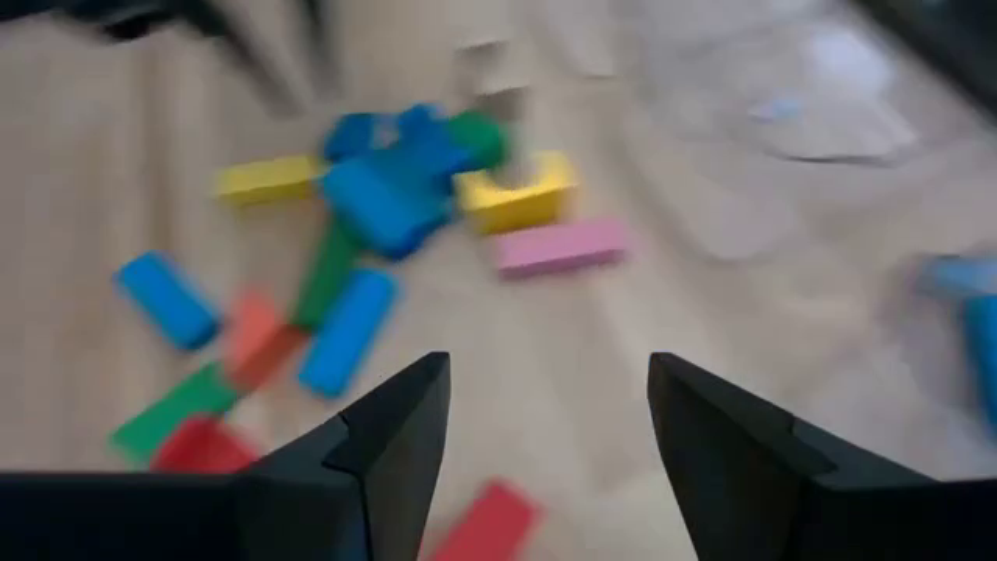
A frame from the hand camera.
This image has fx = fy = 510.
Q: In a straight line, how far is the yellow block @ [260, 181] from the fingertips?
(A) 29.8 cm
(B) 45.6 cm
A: A
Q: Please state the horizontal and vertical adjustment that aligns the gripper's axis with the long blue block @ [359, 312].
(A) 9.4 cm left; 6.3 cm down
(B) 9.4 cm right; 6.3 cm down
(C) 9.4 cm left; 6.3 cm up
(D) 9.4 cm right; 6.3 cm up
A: A
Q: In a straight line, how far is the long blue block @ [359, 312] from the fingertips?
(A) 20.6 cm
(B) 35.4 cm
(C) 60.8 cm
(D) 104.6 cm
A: A
